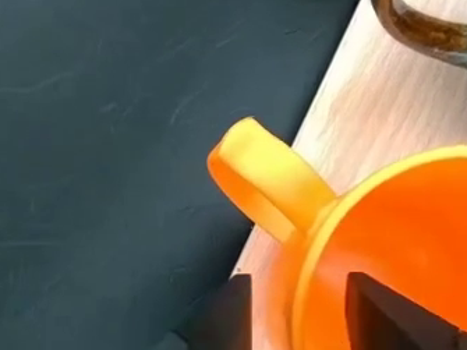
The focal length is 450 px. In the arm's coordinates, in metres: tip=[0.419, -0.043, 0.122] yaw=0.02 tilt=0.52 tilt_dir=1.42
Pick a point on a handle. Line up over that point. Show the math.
Handle: at (272, 184)
Spot straight below the gripper: (250, 286)
Gap right in the picture ≈ -0.003 m
Gap up in the picture ≈ 0.029 m
Picture right, in the arm's axes = (cos(yaw), sin(yaw)) = (cos(0.02), sin(0.02)) = (1.000, 0.020)
Picture up, in the arm's axes = (-sin(yaw), cos(yaw)) = (-0.020, 1.000)
Move = gap right * picture right + gap up * picture up = -0.003 * (1.000, 0.020) + 0.029 * (-0.020, 1.000) = (-0.004, 0.029) m
Target = tip + move = (0.419, -0.043) + (-0.004, 0.029) = (0.415, -0.014) m
Distance to move = sqrt((-0.004)^2 + 0.029^2) = 0.029 m
Already lined up (within 0.02 m)? 0.029 >= 0.02, so no
